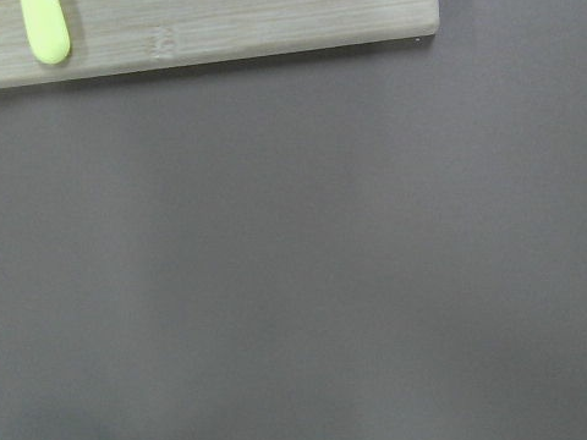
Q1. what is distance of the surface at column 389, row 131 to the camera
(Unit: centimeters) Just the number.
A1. 29.7

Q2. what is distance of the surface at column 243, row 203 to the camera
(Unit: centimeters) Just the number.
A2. 31.6

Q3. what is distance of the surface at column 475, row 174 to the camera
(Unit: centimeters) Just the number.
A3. 29.3

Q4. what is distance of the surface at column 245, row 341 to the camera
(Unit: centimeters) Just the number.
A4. 32.7

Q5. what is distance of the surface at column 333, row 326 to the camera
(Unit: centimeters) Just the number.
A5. 31.7

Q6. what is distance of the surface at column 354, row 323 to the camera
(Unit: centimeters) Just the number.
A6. 31.5

